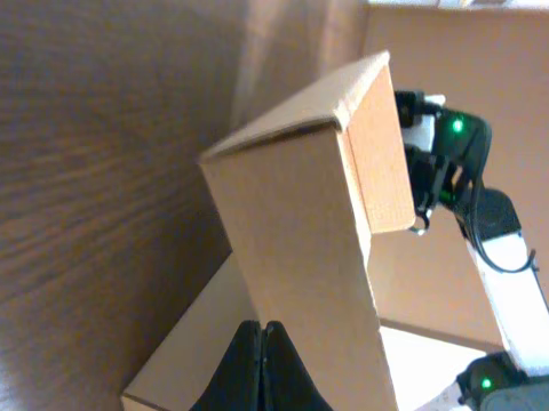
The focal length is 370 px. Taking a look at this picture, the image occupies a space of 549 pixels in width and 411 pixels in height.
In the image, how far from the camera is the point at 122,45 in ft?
0.458

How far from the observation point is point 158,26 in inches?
6.19

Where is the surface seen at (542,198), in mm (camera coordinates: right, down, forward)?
(577, -16, 803)

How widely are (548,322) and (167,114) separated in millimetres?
498

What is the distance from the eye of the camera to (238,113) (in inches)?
9.94

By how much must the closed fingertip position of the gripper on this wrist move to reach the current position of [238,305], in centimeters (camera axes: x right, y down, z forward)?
(-2.1, 3.1, 14.5)

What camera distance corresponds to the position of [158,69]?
0.162m

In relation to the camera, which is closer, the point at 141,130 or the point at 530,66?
the point at 141,130

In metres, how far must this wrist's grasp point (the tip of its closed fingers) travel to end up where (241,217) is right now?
0.033

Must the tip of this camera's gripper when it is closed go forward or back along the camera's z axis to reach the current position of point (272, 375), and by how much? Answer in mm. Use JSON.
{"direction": "back", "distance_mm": 30}

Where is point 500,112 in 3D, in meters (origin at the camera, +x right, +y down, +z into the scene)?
(0.479, -0.198, 0.791)

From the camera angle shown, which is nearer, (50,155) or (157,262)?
(50,155)

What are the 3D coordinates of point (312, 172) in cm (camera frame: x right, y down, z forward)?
(1.0, -0.8, 9.6)

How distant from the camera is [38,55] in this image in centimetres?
10.8

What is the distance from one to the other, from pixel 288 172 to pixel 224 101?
0.147 meters

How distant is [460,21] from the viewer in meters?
0.785

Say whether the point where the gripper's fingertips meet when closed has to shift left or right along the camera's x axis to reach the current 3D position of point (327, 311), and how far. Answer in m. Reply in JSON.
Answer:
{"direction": "right", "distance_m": 0.019}

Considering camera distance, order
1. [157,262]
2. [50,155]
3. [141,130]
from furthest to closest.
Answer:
[157,262] > [141,130] > [50,155]

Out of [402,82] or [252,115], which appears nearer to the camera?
[252,115]

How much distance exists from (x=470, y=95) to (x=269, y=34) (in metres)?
0.680

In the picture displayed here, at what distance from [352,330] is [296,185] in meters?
0.049

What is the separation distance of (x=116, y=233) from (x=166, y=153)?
0.047 meters

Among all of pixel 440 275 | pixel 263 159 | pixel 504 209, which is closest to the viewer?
pixel 263 159

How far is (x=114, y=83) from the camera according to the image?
0.139 metres

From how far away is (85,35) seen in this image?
4.81 inches

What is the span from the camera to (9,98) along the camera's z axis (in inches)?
4.00
